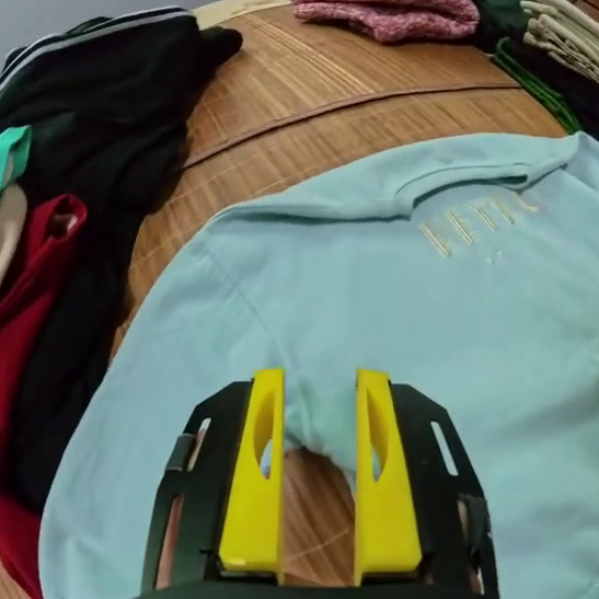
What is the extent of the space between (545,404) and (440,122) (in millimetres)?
407

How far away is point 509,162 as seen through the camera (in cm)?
34.4

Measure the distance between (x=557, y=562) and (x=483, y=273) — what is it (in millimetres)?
332

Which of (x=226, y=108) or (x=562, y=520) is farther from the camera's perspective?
(x=226, y=108)

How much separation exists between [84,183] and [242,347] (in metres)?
0.276

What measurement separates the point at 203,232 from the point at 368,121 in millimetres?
278

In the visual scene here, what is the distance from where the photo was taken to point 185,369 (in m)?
0.295

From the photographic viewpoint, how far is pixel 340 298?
30.1cm

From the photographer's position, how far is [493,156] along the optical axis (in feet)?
1.151

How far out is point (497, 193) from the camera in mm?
337

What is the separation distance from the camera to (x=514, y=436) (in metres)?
0.229

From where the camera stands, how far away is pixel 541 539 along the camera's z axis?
18.6 centimetres

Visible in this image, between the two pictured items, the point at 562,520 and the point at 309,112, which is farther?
the point at 309,112

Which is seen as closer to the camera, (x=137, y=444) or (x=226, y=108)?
(x=137, y=444)

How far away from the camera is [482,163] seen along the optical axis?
0.350 meters

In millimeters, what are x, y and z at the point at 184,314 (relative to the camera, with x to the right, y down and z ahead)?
(-122, 12, 318)

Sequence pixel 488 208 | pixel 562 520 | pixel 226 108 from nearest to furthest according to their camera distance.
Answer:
pixel 562 520, pixel 488 208, pixel 226 108

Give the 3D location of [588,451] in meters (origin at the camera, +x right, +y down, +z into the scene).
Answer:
(0.323, 0.145, 0.216)

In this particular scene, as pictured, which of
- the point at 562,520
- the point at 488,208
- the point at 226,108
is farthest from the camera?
the point at 226,108

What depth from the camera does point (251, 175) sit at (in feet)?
1.268

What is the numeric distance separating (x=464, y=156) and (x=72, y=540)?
2.177 ft

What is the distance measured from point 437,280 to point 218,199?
0.272m

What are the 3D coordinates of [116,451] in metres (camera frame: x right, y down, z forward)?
(-0.200, 0.149, 0.268)
